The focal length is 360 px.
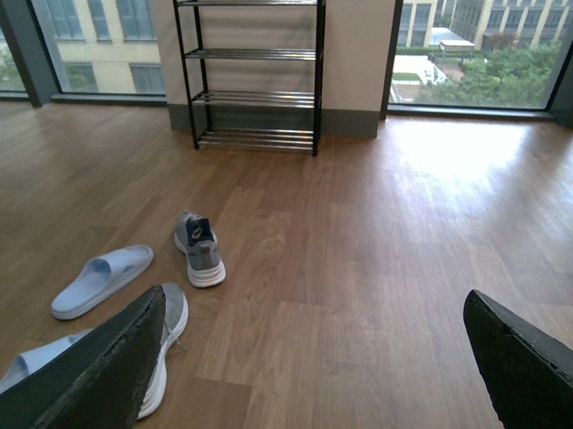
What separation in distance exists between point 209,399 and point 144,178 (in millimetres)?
878

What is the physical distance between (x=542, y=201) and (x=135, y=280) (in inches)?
48.59

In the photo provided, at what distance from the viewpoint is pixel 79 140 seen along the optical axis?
1.564m

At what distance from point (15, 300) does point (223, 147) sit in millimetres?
934

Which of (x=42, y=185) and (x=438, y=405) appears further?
(x=42, y=185)

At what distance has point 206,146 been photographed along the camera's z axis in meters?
1.525

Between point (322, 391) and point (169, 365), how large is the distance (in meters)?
0.280

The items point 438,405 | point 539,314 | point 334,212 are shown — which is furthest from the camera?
point 334,212

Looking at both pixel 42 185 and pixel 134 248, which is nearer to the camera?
pixel 134 248

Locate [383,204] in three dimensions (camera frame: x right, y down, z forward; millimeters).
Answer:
(301, -30, 1128)

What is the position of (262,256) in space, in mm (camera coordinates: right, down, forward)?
(-60, 106, 909)

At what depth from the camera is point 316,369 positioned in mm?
643

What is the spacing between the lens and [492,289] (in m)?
0.813

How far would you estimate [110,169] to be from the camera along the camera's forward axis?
1.323m

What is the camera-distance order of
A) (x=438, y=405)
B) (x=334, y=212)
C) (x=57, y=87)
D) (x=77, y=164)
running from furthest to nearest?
(x=57, y=87) > (x=77, y=164) > (x=334, y=212) > (x=438, y=405)

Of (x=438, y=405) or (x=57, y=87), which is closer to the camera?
(x=438, y=405)

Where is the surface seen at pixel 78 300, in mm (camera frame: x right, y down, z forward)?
(-440, 183, 755)

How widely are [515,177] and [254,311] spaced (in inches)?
42.97

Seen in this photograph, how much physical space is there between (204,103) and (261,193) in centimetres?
66.2

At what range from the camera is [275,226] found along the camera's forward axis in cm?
101.8

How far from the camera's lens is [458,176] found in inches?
51.01

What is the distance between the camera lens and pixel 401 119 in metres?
1.844

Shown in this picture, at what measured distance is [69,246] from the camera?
3.076 ft
